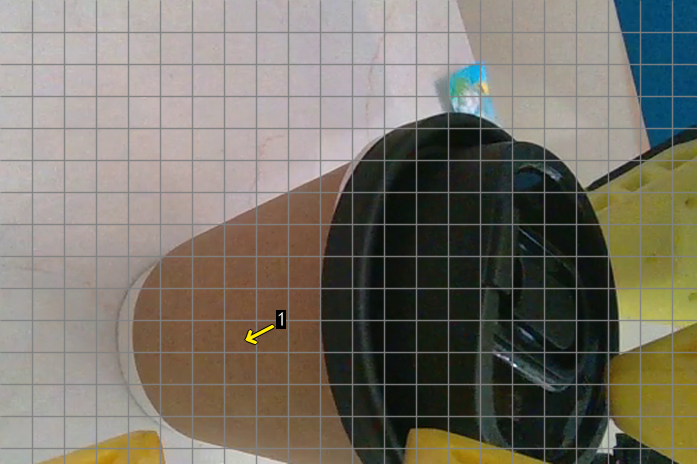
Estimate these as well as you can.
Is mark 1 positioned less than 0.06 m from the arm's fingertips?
yep

